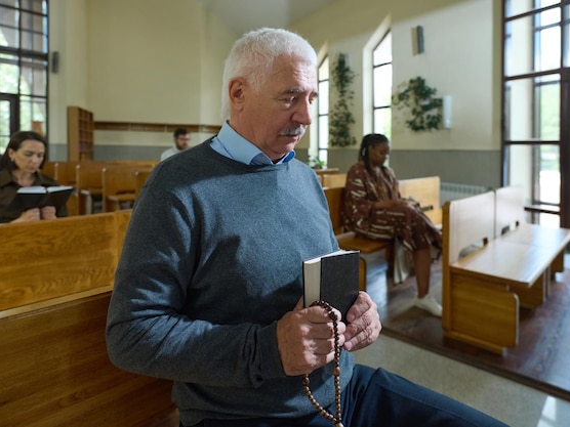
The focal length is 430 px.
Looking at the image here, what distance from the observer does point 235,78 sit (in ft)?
3.37

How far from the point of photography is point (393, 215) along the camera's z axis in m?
3.05

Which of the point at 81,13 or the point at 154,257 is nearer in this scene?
the point at 154,257

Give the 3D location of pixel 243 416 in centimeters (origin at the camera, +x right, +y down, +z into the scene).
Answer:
(-8, 41, 88)

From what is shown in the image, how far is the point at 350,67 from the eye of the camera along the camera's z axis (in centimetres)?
765

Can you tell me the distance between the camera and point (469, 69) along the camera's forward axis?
5.60m

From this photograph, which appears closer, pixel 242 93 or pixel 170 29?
pixel 242 93

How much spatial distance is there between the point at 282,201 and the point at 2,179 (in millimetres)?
1986

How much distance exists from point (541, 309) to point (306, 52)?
8.85 feet

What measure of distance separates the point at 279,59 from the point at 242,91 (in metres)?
0.11

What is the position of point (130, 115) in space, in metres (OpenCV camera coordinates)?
(-3.32, -2.12, 9.23)

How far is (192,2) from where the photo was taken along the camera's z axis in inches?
379

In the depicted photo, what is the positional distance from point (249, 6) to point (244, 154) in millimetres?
9202

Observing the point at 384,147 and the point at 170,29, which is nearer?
the point at 384,147

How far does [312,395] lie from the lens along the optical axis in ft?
2.95

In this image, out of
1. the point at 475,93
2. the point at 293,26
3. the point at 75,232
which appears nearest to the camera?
the point at 75,232

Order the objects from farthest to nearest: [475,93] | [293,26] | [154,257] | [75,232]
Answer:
[293,26], [475,93], [75,232], [154,257]

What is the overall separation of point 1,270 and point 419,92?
5803mm

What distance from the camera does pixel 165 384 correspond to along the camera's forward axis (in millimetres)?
1115

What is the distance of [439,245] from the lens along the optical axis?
293 cm

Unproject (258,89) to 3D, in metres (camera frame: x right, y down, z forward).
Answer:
(-0.06, -0.29, 1.00)

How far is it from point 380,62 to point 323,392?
723 cm

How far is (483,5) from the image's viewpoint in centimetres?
539
